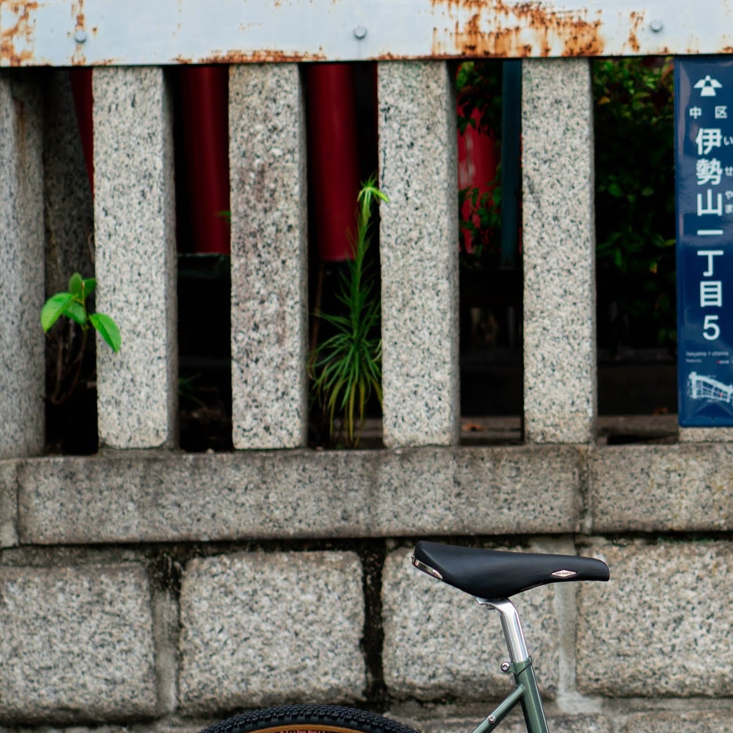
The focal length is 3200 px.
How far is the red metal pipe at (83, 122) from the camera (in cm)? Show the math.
Endpoints: (87, 68), (91, 191)
Real span ≈ 38.7 cm
Span in pixels = √((91 − 87)² + (191 − 68)²) = 123 px
Depth = focal length × real span / span in pixels = 3200 × 38.7 / 123 = 1006.8 cm
